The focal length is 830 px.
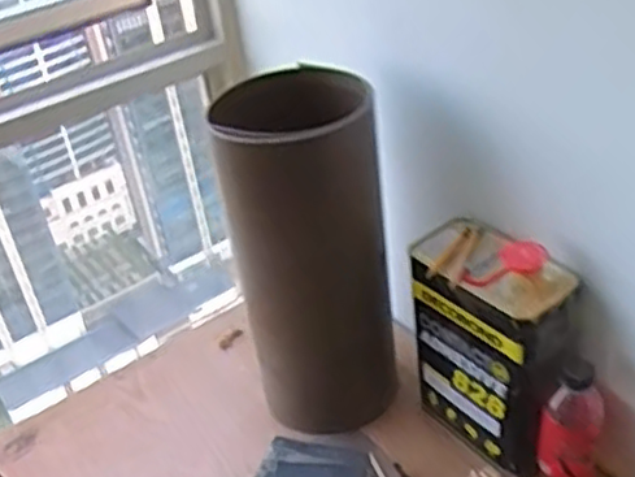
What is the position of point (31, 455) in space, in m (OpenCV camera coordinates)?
(-0.351, 0.267, 1.028)

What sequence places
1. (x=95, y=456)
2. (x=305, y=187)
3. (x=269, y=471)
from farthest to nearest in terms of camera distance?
(x=95, y=456) → (x=269, y=471) → (x=305, y=187)

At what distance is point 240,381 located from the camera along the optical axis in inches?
42.85

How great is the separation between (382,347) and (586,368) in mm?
281

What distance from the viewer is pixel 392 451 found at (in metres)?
0.953

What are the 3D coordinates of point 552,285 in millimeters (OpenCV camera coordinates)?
(225, 45, 792)

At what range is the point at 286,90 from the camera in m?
0.881

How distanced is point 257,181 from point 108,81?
1.463 feet

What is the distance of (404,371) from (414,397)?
4.3 centimetres

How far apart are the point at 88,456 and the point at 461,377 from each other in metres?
0.475

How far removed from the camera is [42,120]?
45.59 inches

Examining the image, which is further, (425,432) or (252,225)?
(425,432)

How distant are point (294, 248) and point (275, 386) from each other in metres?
0.206

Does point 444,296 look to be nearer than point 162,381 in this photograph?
Yes

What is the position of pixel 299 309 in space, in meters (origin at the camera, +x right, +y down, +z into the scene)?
(-0.020, 0.081, 0.942)

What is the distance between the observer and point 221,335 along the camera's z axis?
114.8 centimetres

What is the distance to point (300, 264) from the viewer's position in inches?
35.58

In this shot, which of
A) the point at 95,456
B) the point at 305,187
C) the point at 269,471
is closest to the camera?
the point at 305,187

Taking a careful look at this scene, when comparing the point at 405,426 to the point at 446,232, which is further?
the point at 405,426

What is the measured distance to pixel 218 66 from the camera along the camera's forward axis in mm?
1274

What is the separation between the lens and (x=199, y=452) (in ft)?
3.332

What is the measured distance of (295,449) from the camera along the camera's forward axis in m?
0.947

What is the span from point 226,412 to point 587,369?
0.466m
